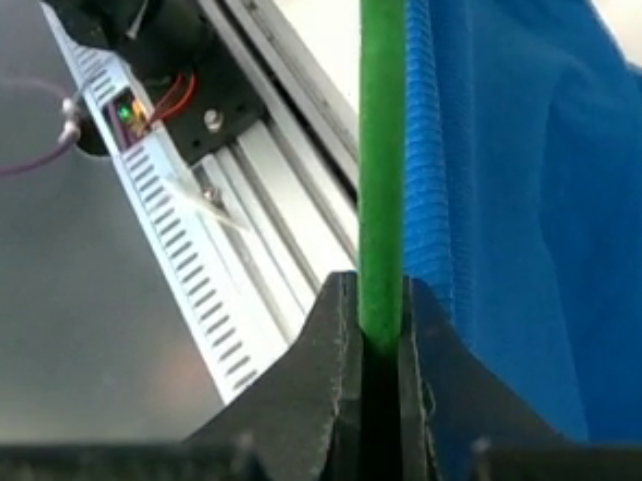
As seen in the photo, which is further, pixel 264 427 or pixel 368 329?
pixel 368 329

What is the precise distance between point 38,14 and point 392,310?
2.397 ft

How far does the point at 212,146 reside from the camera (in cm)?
60.2

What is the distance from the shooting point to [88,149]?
2.182 feet

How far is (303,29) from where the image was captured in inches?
24.28

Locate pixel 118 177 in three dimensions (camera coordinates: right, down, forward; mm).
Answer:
(-148, -47, 638)

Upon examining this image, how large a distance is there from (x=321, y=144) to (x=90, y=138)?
20.2cm

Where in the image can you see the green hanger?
(379, 79)

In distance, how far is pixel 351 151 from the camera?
55.8 centimetres

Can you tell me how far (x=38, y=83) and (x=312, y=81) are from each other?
10.37 inches

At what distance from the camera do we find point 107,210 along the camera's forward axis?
0.631 m

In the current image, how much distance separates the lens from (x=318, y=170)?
562 millimetres

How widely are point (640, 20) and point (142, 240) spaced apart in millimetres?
361

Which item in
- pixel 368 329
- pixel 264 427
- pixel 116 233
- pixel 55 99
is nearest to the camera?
pixel 264 427

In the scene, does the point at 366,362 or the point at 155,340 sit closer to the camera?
the point at 366,362

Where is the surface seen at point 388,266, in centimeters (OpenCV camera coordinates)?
(0.9, 0.3, 11.2)

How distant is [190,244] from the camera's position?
0.583m

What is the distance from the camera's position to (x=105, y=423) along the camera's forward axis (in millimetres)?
558
